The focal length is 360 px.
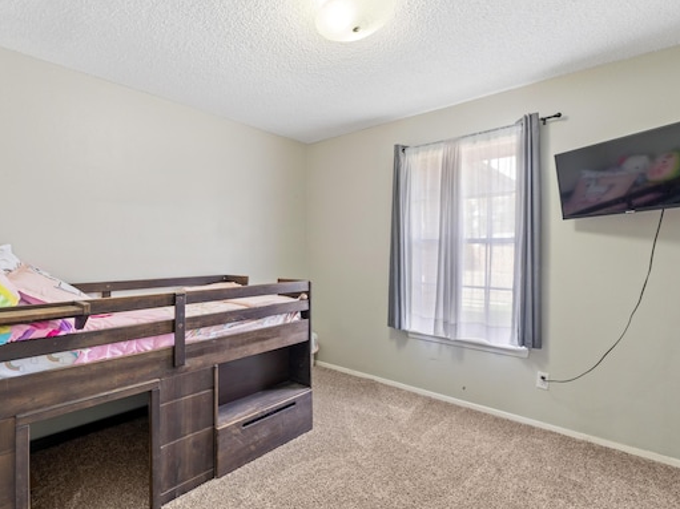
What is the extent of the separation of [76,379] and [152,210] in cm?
153

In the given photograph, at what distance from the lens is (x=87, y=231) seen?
2.30 m

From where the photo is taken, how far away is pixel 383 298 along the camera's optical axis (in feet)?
11.0

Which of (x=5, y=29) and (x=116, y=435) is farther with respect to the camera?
(x=116, y=435)

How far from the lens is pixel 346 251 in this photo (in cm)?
362

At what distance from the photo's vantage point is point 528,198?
252 cm

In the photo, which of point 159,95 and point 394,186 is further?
point 394,186

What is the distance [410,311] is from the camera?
3.14 metres

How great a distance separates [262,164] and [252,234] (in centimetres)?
70

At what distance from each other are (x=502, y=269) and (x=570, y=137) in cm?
96

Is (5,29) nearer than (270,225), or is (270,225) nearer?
(5,29)

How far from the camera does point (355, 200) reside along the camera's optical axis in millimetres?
3535

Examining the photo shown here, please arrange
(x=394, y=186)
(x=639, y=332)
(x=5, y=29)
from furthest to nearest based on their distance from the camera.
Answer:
(x=394, y=186)
(x=639, y=332)
(x=5, y=29)

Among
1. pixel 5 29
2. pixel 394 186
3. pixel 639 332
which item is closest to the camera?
pixel 5 29

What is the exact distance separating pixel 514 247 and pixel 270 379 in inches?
75.6

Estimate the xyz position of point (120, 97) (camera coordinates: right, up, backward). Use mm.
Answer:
(-1558, 1110, -2449)

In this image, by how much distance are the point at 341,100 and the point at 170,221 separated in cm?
164

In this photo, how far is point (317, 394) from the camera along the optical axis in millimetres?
3017

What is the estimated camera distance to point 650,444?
2.22 meters

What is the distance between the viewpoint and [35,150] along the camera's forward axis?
2078 millimetres

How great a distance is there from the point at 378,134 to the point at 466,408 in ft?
8.01

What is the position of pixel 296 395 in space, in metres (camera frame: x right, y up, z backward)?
(-0.29, -0.90, -2.30)

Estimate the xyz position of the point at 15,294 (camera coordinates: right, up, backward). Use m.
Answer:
(-1.28, -0.16, -1.34)
